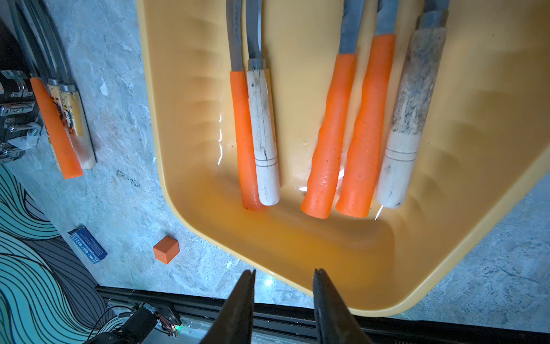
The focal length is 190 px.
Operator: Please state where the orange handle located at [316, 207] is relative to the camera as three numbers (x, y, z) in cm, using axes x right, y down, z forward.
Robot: [3.7, 3.5, 19.8]
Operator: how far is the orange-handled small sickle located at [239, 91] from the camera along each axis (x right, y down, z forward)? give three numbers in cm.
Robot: [-3.9, -7.0, 18.4]
